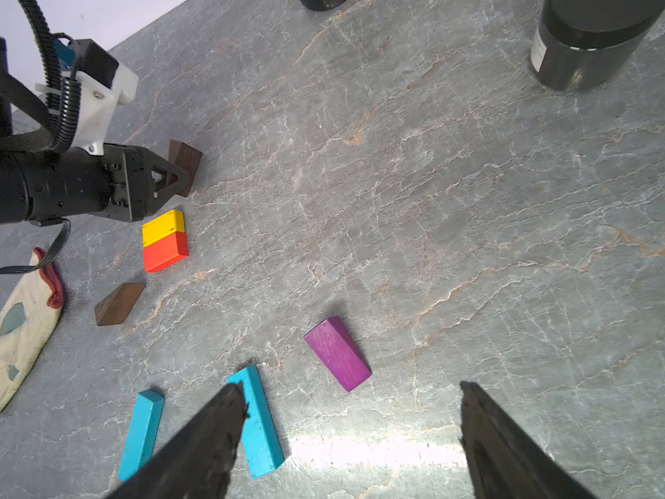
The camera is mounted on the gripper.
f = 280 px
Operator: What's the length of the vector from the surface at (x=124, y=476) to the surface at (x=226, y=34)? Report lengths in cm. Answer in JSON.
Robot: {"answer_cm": 53.8}
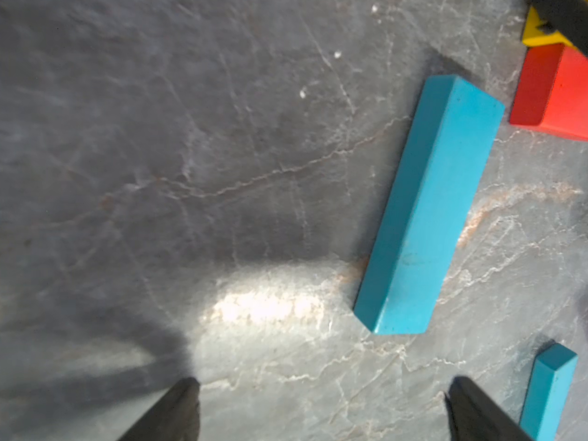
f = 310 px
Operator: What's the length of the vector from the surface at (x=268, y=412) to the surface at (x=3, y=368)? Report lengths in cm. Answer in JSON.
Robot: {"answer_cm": 8.3}
